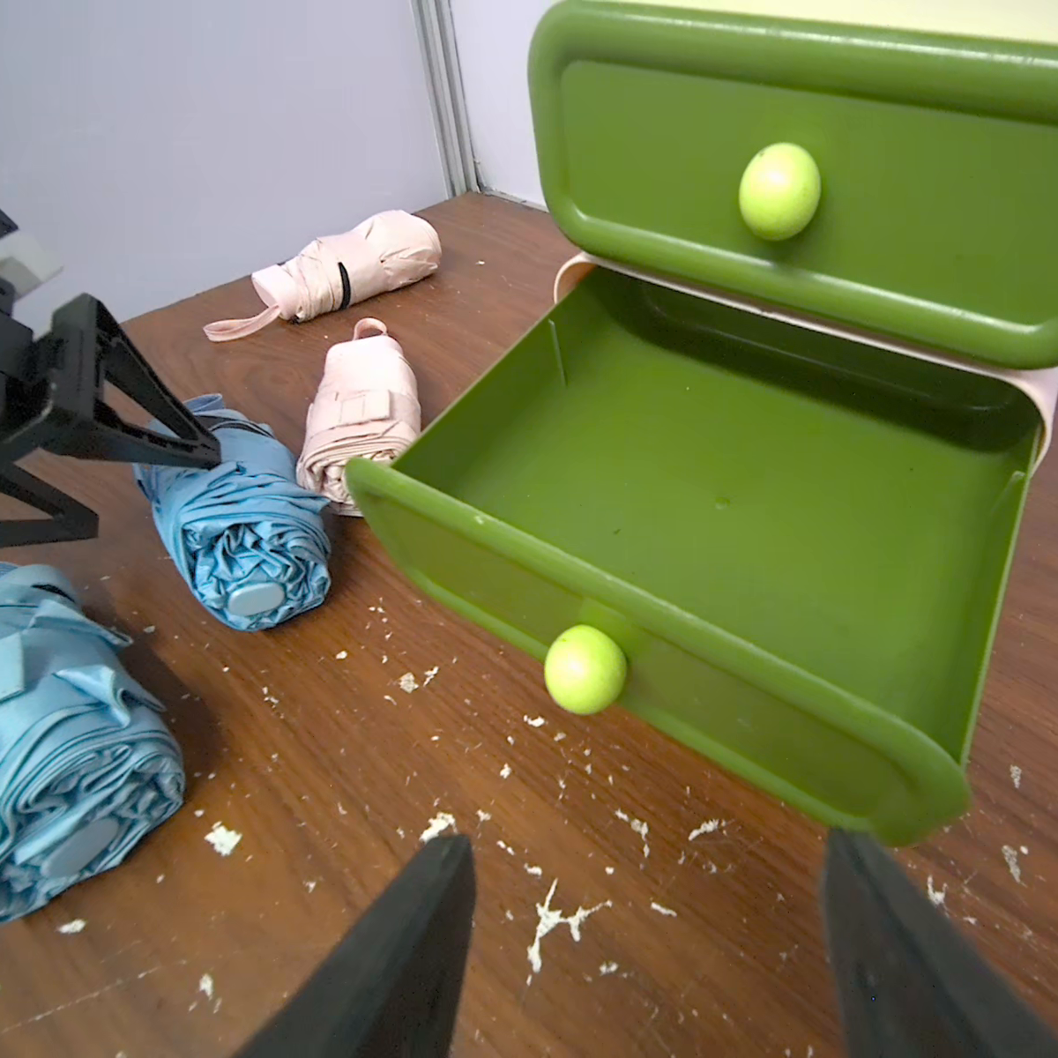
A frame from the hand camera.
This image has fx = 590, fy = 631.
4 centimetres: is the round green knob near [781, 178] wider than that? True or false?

False

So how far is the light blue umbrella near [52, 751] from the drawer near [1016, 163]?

Straight-line distance, the light blue umbrella near [52, 751] to the drawer near [1016, 163]: 35 centimetres.

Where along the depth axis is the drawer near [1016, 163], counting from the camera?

The distance between the lens and the drawer near [1016, 163] is 14 centimetres.

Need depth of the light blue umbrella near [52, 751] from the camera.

By my estimate, the light blue umbrella near [52, 751] is 21 centimetres from the camera.

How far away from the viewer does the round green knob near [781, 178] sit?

The picture puts the round green knob near [781, 178] at a depth of 17 centimetres.

